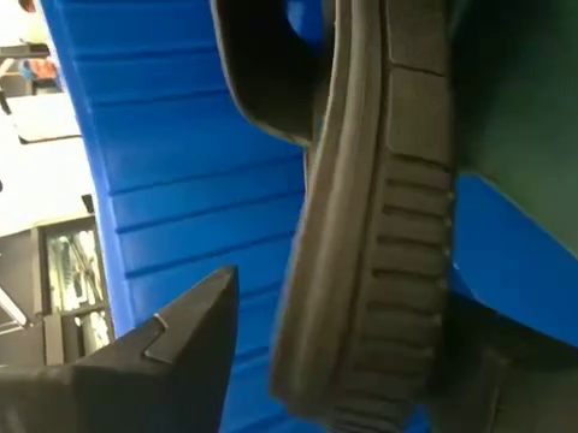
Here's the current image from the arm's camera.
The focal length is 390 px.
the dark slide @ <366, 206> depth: 8 cm
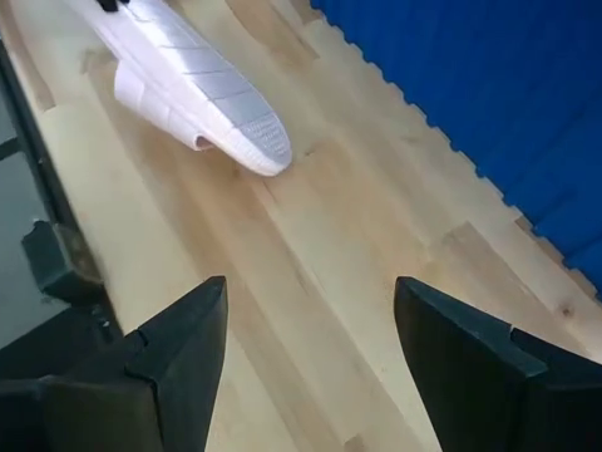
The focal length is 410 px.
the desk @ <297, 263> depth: 32 cm
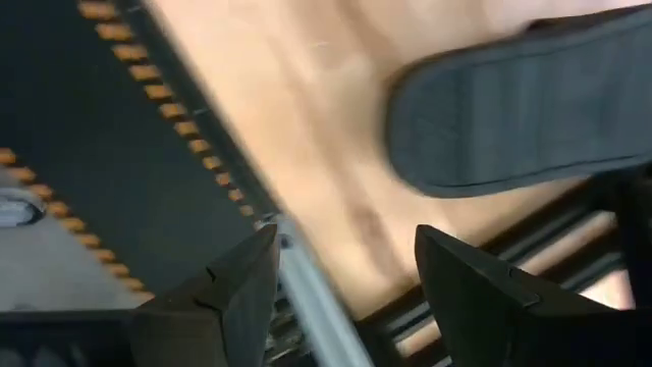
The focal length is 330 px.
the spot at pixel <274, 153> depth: 22 cm
